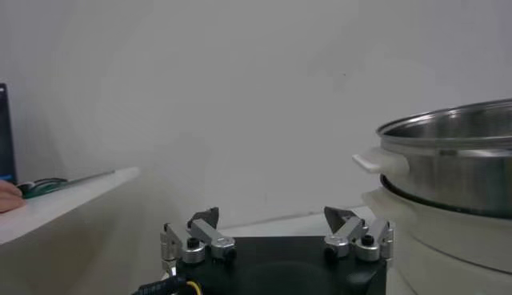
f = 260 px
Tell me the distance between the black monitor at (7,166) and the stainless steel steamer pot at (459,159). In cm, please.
82.1 centimeters

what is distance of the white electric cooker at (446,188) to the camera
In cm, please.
25.7 centimeters

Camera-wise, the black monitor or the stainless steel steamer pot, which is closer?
the stainless steel steamer pot

